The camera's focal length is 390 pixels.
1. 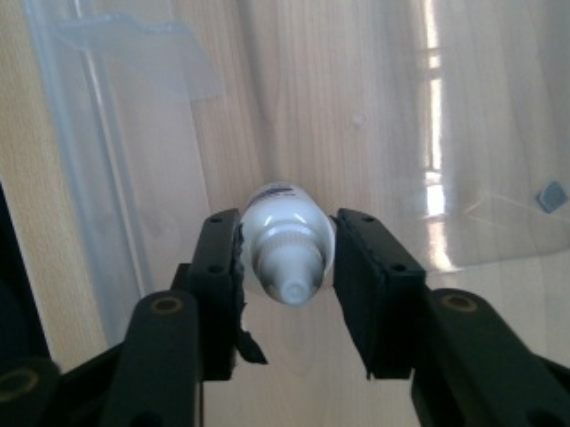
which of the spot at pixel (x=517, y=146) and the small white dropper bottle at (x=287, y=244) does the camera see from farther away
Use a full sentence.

Of the spot at pixel (x=517, y=146) and the small white dropper bottle at (x=287, y=244), the camera is farther from the spot at pixel (x=517, y=146).

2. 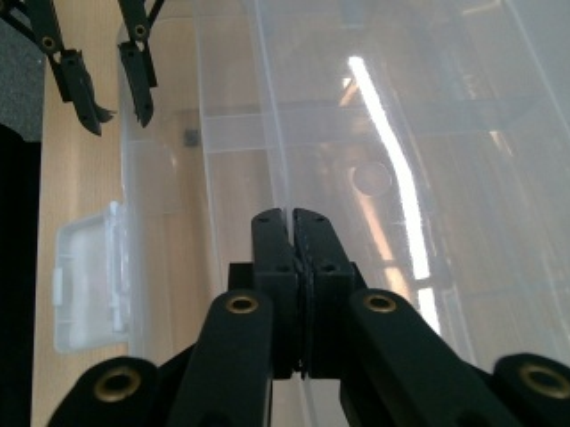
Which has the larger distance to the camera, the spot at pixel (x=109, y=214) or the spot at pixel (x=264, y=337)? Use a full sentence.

Given the spot at pixel (x=109, y=214) and the spot at pixel (x=264, y=337), the farther one from the lens is the spot at pixel (x=109, y=214).

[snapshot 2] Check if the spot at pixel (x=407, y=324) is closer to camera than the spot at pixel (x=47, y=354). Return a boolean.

True

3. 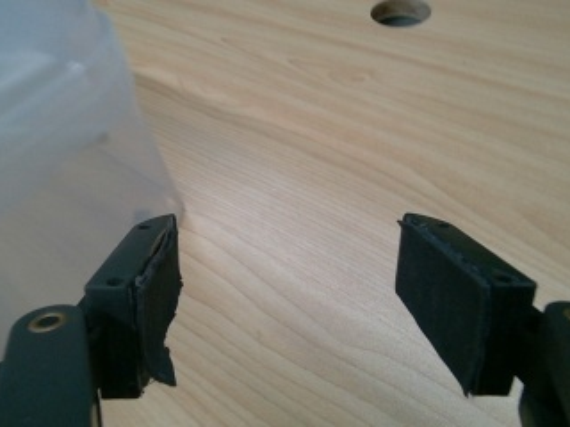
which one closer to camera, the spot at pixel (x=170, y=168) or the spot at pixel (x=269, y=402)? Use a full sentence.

From the camera's viewpoint, the closer of the spot at pixel (x=170, y=168) and the spot at pixel (x=269, y=402) is the spot at pixel (x=269, y=402).

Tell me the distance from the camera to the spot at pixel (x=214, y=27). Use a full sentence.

The camera is separated from the spot at pixel (x=214, y=27) by 36.1cm.

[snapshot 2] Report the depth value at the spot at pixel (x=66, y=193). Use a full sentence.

The spot at pixel (x=66, y=193) has a depth from the camera of 27.7cm.

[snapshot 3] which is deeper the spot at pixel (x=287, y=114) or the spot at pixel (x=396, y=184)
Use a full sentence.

When the spot at pixel (x=287, y=114) and the spot at pixel (x=396, y=184) are compared by camera distance, the farther is the spot at pixel (x=287, y=114).

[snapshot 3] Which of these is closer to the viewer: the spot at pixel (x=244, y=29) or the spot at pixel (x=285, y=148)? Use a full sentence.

Checking the spot at pixel (x=244, y=29) against the spot at pixel (x=285, y=148), the one with less depth is the spot at pixel (x=285, y=148).

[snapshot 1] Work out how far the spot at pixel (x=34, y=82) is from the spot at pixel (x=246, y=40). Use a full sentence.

A straight line from the spot at pixel (x=34, y=82) to the spot at pixel (x=246, y=40) would be 8.9cm long.

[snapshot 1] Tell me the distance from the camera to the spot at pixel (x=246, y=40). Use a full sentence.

The spot at pixel (x=246, y=40) lies at roughly 15.4cm from the camera.

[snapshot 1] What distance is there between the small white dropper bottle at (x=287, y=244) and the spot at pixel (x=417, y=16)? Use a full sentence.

Between the small white dropper bottle at (x=287, y=244) and the spot at pixel (x=417, y=16), the distance is 11.9cm.

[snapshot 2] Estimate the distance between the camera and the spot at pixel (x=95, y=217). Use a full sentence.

The spot at pixel (x=95, y=217) sits 19.9cm from the camera.

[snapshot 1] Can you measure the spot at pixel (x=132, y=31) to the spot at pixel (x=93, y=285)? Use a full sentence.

The estimated distance from the spot at pixel (x=93, y=285) to the spot at pixel (x=132, y=31) is 11.1cm.

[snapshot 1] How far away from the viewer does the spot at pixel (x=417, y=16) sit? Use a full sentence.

The spot at pixel (x=417, y=16) has a depth from the camera of 15.7cm.

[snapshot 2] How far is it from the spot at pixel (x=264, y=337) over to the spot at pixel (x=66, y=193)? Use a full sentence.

The 3D distance between the spot at pixel (x=264, y=337) and the spot at pixel (x=66, y=193) comes to 27.0cm.

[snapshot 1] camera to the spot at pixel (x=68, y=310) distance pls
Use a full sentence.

Seen from the camera, the spot at pixel (x=68, y=310) lies at a depth of 17.1cm.

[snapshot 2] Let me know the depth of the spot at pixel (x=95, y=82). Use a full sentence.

The z-distance from the camera to the spot at pixel (x=95, y=82) is 31.5cm.

